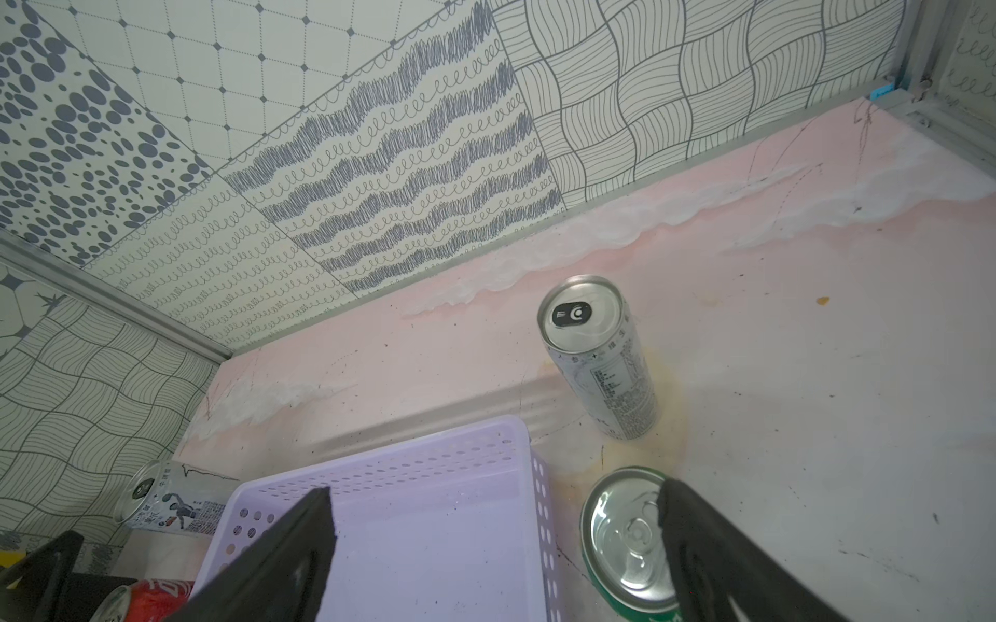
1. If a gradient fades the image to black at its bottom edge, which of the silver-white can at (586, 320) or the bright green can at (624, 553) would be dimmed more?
The bright green can.
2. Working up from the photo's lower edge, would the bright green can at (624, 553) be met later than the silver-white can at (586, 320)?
No.
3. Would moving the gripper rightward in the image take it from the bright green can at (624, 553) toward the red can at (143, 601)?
No.
